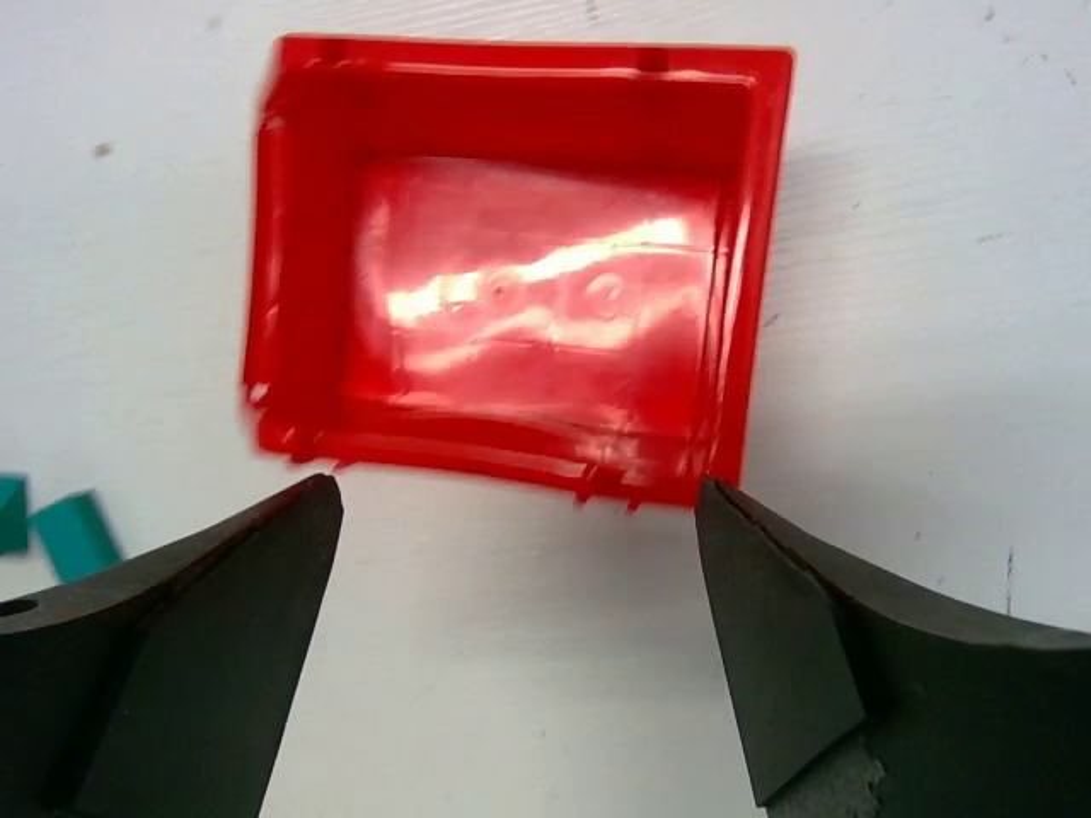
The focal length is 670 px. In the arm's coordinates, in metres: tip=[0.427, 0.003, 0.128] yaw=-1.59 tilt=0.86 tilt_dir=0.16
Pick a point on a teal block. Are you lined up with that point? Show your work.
Teal block: at (74, 529)
Where the gripper would land, going straight down: (549, 472)
Error right in the image ≈ -0.227 m
Error up in the image ≈ -0.041 m
Image right, in the arm's axes = (cos(yaw), sin(yaw)) = (cos(-1.59), sin(-1.59)) = (-0.019, -1.000)
Image up, in the arm's axes = (-sin(yaw), cos(yaw)) = (1.000, -0.019)
Move = error right × image right + error up × image up = -0.227 × (-0.019, -1.000) + (-0.041) × (1.000, -0.019) = (-0.037, 0.228) m
Goal = tip + move = (0.427, 0.003) + (-0.037, 0.228) = (0.390, 0.231) m
Length of the move = √((-0.037)² + 0.228²) = 0.231 m
Lined up (within 0.02 m)? 0.231 ≥ 0.02, so no
